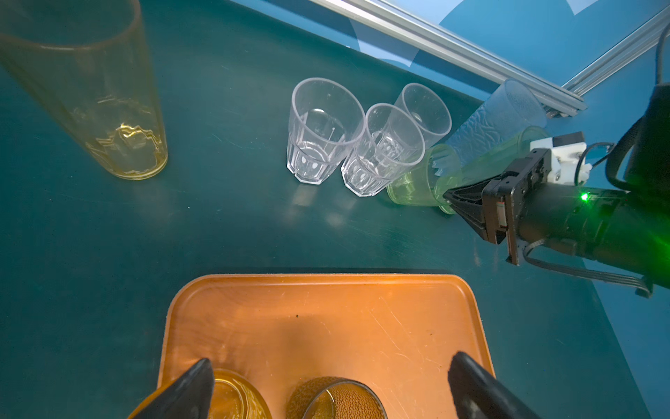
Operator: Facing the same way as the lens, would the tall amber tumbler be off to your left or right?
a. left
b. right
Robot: a.
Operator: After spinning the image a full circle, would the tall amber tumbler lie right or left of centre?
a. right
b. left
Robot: b.
